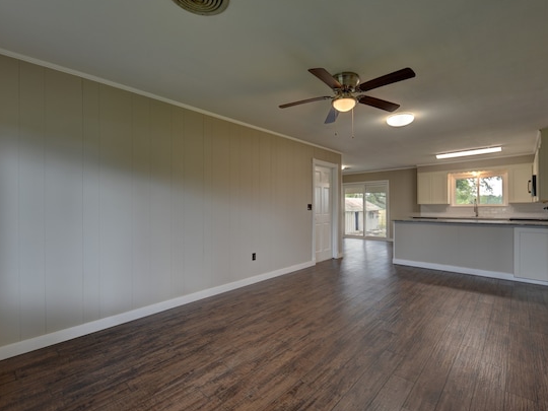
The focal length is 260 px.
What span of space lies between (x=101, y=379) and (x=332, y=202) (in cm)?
503

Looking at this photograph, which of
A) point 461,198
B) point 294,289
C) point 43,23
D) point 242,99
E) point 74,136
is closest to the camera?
point 43,23

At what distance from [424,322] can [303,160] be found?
3449 millimetres

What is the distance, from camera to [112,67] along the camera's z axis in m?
2.51

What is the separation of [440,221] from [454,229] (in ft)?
0.93

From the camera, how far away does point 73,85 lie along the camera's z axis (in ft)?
8.53

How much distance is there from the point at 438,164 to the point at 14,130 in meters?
8.63

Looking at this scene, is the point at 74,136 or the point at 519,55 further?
the point at 74,136

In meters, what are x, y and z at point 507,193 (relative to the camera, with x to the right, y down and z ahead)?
(5.83, -0.30, 6.33)

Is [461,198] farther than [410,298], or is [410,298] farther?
[461,198]

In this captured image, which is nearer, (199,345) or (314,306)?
(199,345)

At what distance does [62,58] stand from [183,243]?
6.98 feet

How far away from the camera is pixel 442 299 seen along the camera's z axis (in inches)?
134

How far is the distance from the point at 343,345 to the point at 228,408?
114 cm

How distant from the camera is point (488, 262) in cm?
444

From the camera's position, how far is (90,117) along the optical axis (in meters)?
2.69

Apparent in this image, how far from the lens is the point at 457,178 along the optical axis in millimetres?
7168

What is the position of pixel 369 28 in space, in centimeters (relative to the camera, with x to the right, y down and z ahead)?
(69, -127, 188)

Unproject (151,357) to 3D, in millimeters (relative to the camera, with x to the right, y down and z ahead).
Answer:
(-1020, 1278, 2222)

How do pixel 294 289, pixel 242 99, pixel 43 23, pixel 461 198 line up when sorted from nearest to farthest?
1. pixel 43 23
2. pixel 242 99
3. pixel 294 289
4. pixel 461 198

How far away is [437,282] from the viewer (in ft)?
13.7

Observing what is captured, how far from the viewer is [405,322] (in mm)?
2754

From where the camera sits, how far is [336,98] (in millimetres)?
2520
